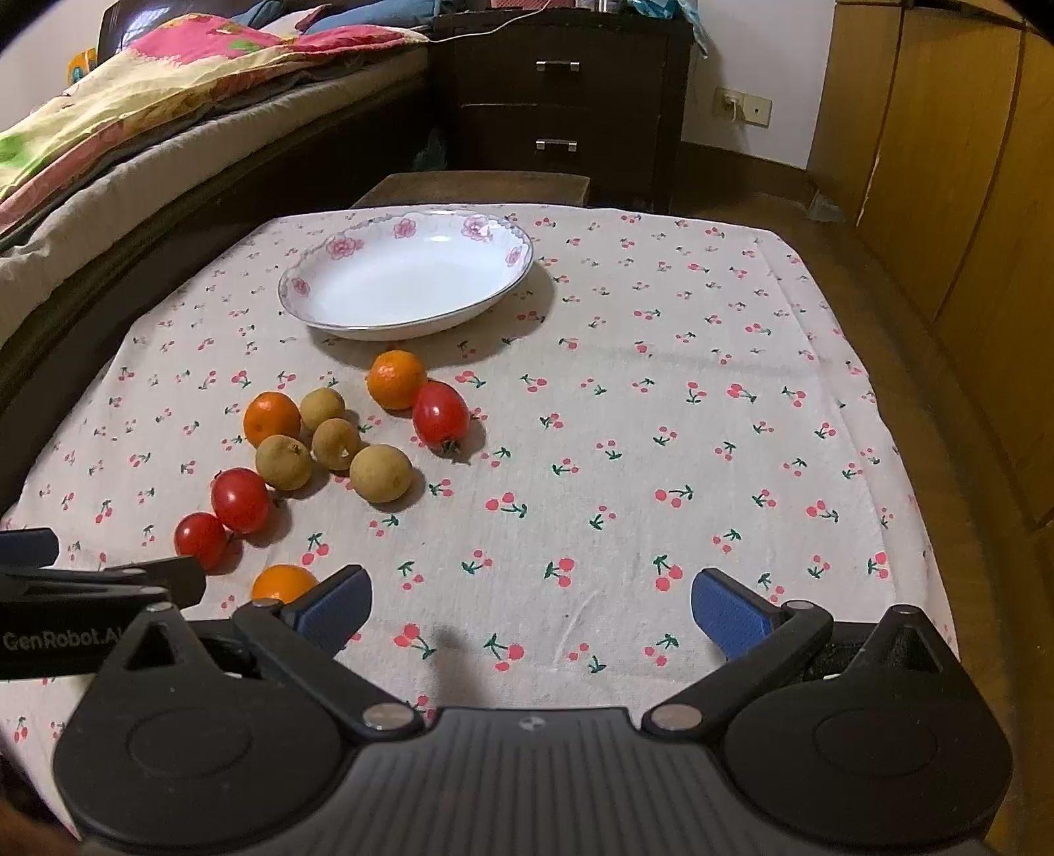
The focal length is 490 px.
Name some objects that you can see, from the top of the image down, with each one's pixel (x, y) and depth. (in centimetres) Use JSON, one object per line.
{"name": "dark wooden drawer cabinet", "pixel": [599, 97], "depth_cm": 84.1}
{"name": "white wall socket", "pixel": [729, 105], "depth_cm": 106.1}
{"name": "wooden stool", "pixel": [444, 187], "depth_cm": 53.2}
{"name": "white floral plate", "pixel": [412, 274], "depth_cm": 35.5}
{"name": "orange citrus fruit", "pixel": [395, 378], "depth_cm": 25.1}
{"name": "bed", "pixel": [659, 401], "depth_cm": 27.0}
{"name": "orange citrus fruit", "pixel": [271, 413], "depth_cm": 23.0}
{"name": "red cherry tomato", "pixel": [441, 417], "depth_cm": 23.5}
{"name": "red cherry tomato", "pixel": [240, 498], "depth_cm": 19.9}
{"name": "red cherry tomato", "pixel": [200, 535], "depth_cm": 18.9}
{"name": "orange citrus fruit", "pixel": [285, 583], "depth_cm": 17.0}

